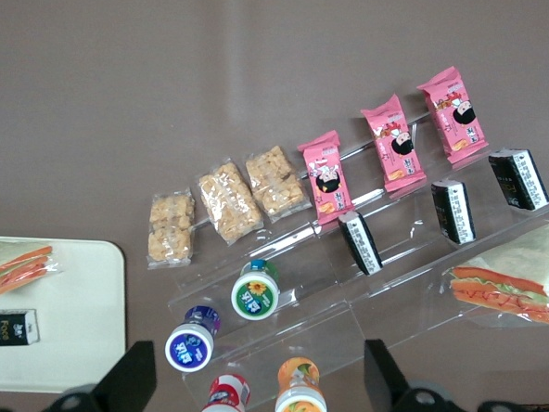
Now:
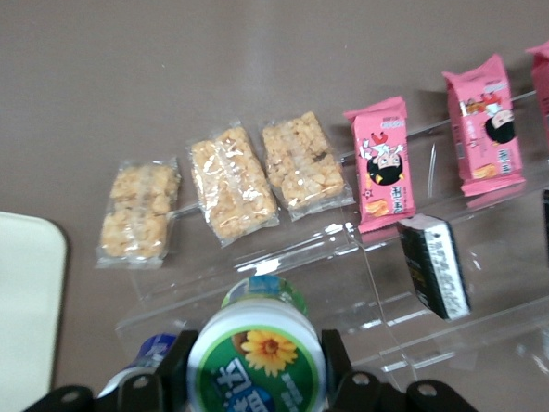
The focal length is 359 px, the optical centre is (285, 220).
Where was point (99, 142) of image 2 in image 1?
[136, 184]
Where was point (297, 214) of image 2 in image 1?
[275, 218]
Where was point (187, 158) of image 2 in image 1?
[197, 187]
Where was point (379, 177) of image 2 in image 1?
[325, 188]
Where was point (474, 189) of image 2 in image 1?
[392, 186]
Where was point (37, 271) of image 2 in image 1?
[106, 277]
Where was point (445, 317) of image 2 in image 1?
[367, 274]
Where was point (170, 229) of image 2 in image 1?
[192, 238]
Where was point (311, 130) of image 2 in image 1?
[278, 159]
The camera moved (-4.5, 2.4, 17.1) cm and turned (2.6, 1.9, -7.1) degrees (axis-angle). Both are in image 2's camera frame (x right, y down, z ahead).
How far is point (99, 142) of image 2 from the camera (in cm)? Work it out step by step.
Same point in image 1: (136, 184)
Lens distortion: small
Without the rotation = (136, 184) rotated by (-2.6, -1.9, 7.1) degrees = (127, 181)
Parallax in y = 181 - 142 = 39 px
Pixels from centre = 181 - 220 = -39 px
Depth = (focal length × move down - pixels from centre × move ahead) / parallax = (359 × 2.4 - (-39) × 17.1) / 39 = (861.6 - (-666.9)) / 39 = 1528.5 / 39 = 39.2 cm
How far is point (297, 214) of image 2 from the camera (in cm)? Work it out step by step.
Same point in image 1: (275, 218)
Lens distortion: small
Without the rotation = (275, 218) rotated by (-2.6, -1.9, 7.1) degrees = (262, 232)
Parallax in x = 262 - 297 = -35 px
Pixels from centre = 262 - 285 = -23 px
Depth = (focal length × move right - pixels from centre × move ahead) / parallax = (359 × (-4.5) - (-23) × 17.1) / (-35) = (-1615.5 - (-393.3)) / (-35) = -1222.2 / (-35) = 34.9 cm
